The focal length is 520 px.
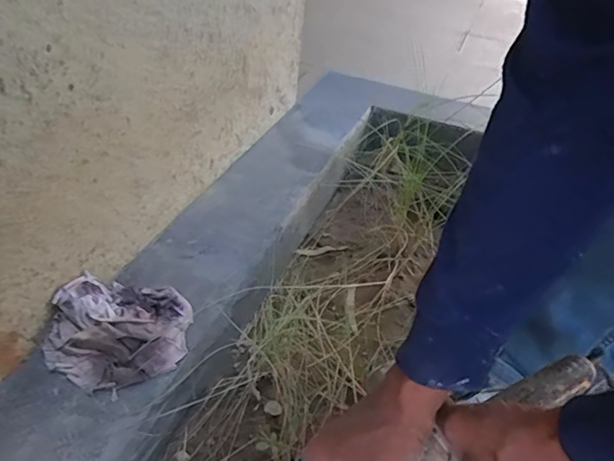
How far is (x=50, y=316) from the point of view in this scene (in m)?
0.567

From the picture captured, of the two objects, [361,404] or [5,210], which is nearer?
[361,404]

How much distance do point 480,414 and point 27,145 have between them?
0.442 m

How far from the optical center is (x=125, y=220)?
0.661 meters

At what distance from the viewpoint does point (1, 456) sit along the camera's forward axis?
0.465 m

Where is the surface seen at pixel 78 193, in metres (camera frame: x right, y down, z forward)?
(-0.244, -0.040, 0.556)

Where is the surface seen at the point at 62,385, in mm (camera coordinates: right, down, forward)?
(-248, 157, 528)

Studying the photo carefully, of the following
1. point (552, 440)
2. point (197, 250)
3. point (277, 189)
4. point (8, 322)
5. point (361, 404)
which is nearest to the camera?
point (552, 440)

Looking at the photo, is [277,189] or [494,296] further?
[277,189]

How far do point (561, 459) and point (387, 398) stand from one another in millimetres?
113

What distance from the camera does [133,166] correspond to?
25.11 inches

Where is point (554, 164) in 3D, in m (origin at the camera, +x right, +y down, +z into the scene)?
(0.142, -0.038, 0.300)

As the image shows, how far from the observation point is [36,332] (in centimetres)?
55.6

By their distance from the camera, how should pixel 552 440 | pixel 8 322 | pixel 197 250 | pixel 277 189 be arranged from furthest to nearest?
pixel 277 189
pixel 197 250
pixel 8 322
pixel 552 440

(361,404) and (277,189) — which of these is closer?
(361,404)

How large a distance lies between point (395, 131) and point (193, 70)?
496 mm

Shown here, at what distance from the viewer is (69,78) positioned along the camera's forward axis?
0.497m

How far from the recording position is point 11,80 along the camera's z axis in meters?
0.436

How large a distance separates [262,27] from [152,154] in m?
0.335

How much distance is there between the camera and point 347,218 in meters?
1.015

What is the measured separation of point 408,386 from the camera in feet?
1.179

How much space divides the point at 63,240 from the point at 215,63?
13.59 inches

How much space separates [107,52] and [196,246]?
0.288m
